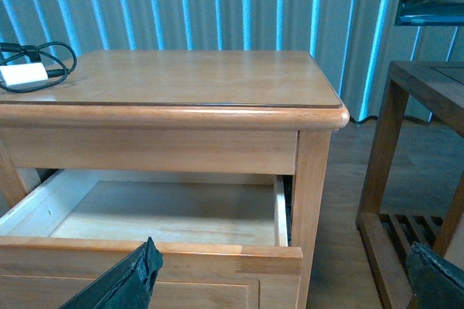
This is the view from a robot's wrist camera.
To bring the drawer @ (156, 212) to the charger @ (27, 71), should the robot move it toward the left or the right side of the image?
left
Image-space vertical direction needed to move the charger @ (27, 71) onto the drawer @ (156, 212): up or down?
down
